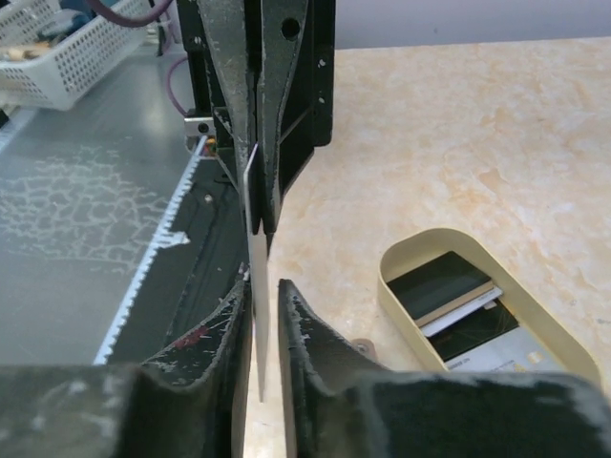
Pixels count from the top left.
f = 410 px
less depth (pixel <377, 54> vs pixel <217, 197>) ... pixel <217, 197>
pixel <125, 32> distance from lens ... 0.769 meters
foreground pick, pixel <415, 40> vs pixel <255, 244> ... pixel <255, 244>
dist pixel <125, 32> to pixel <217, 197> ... 0.485 meters
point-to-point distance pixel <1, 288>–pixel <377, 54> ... 0.652 meters
